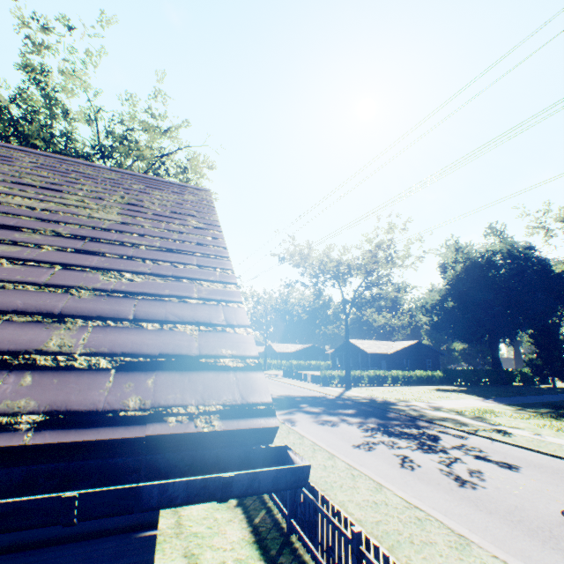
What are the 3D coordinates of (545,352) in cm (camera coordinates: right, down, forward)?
(4153, 1102, 4438)

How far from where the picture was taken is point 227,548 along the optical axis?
5.67 m

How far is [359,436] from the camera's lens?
13.8 metres

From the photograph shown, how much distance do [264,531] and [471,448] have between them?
10.8 metres

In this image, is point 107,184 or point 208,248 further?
point 107,184

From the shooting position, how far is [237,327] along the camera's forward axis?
6.72 feet

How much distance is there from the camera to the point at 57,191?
12.8ft

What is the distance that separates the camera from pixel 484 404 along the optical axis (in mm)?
24516

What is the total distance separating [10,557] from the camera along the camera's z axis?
1.13m

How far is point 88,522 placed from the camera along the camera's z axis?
4.07 ft

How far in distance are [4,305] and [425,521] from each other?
8.92 meters

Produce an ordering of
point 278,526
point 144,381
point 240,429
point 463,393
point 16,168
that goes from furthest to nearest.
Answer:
point 463,393, point 278,526, point 16,168, point 144,381, point 240,429

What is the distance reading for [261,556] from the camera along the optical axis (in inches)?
216

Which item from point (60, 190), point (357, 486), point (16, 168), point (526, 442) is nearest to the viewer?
point (60, 190)

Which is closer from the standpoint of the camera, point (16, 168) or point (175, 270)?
point (175, 270)

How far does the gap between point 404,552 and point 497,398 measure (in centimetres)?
3090

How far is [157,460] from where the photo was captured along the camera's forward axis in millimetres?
1226

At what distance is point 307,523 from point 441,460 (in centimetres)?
799

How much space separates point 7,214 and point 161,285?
6.34ft

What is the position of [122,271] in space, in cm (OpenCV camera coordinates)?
(-133, -8, 235)

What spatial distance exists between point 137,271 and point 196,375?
4.33 ft

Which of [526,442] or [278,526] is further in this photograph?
[526,442]

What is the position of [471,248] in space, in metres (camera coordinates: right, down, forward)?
(30.90, -5.55, 46.09)
